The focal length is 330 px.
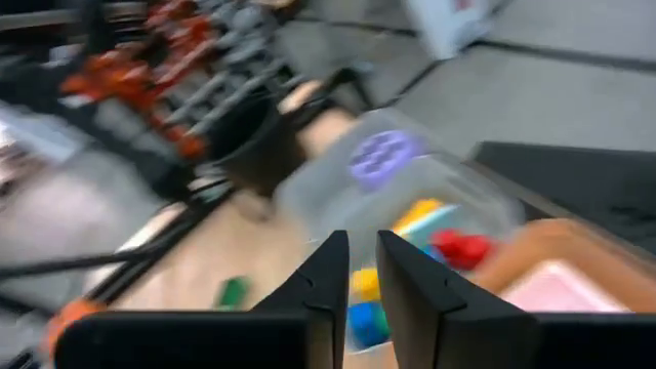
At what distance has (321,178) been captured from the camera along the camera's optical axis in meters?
0.50

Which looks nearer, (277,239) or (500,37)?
(277,239)

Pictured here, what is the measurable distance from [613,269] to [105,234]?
12.524ft

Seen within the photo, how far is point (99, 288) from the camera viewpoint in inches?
28.92

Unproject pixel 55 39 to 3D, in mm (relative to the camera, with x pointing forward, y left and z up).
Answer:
(289, 241, 130)

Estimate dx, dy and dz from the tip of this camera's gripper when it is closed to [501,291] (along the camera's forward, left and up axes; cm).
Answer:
(18.9, -14.6, -7.7)

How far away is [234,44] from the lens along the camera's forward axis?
2.04 metres

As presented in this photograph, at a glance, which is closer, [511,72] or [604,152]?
[604,152]

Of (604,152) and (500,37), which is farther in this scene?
(500,37)

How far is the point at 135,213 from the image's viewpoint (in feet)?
10.16

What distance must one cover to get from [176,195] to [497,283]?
0.61m

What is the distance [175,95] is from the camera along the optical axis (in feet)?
6.99

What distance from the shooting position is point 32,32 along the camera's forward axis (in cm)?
27.7

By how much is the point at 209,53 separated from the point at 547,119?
1.89 m

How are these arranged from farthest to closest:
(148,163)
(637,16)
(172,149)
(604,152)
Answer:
1. (172,149)
2. (637,16)
3. (604,152)
4. (148,163)

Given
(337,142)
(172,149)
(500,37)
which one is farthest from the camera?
(172,149)

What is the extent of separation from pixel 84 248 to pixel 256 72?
2.56 meters

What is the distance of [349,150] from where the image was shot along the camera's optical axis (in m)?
0.49

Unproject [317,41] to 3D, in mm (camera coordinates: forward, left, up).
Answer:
(3339, 124, 1470)

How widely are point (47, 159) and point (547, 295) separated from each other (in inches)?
237.97

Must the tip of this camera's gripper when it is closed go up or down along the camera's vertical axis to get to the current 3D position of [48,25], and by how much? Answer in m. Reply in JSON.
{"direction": "up", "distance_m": 0.156}

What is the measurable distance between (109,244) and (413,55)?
3.04 meters

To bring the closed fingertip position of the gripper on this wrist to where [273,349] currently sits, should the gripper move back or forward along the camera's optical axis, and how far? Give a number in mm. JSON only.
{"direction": "back", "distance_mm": 74}

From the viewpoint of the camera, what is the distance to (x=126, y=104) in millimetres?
2275

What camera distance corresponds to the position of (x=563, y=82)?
1.50 meters

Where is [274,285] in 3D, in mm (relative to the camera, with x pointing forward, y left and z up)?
(487, 82, -146)

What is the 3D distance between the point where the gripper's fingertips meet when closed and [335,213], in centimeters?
40.2
